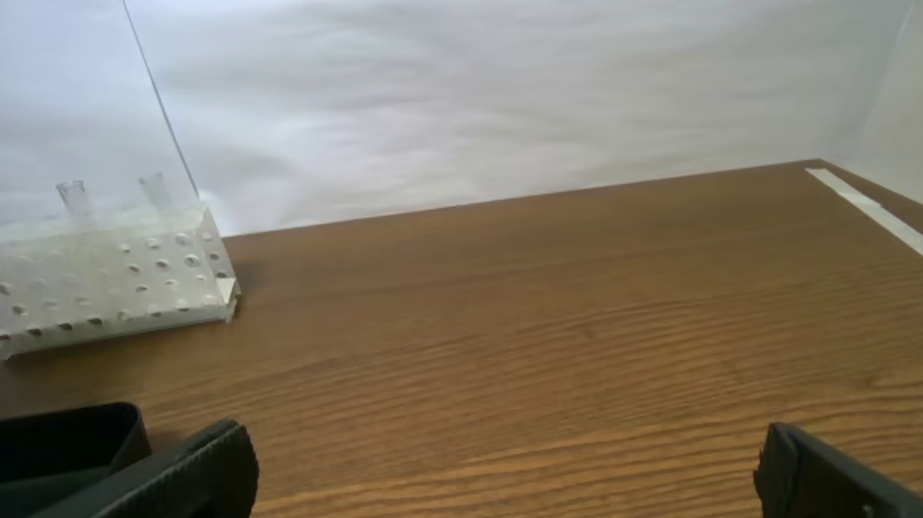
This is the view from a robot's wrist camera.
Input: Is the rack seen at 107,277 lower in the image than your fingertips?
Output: No.
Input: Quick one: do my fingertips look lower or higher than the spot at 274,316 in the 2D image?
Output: The fingertips are lower in the 2D image.
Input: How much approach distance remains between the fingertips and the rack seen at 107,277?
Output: 261 mm.
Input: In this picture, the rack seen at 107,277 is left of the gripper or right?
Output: It's left for the rack seen at 107,277.
